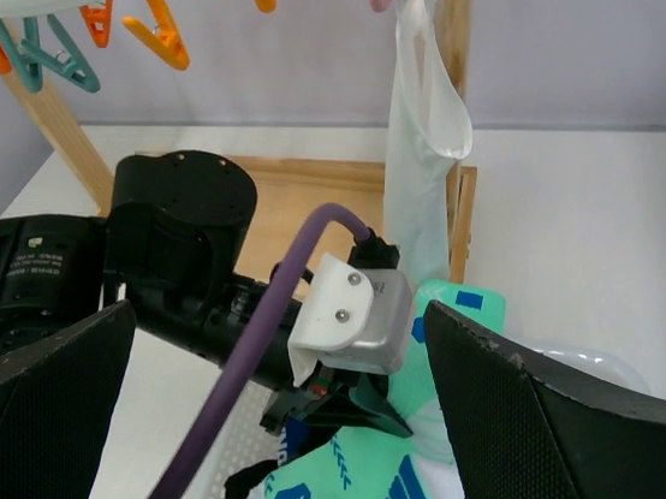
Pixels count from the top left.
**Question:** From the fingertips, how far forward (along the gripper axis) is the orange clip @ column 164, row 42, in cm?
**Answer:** 23.2 centimetres from the fingertips.

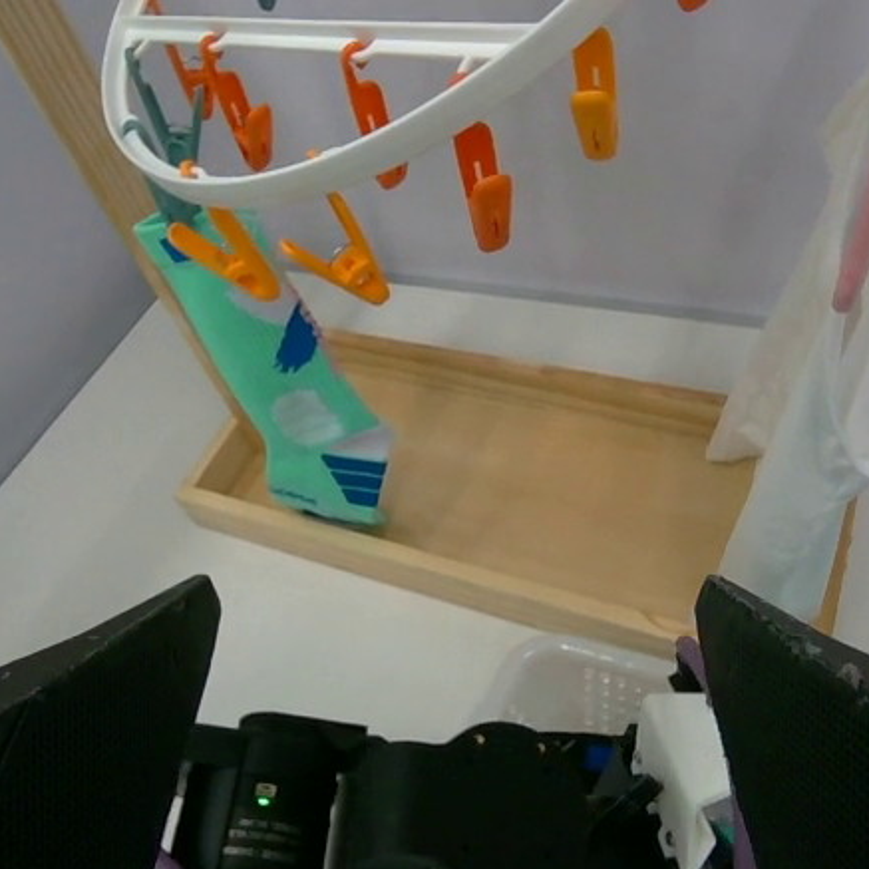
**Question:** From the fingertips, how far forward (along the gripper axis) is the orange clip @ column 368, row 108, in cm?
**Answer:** 26.4 centimetres from the fingertips.

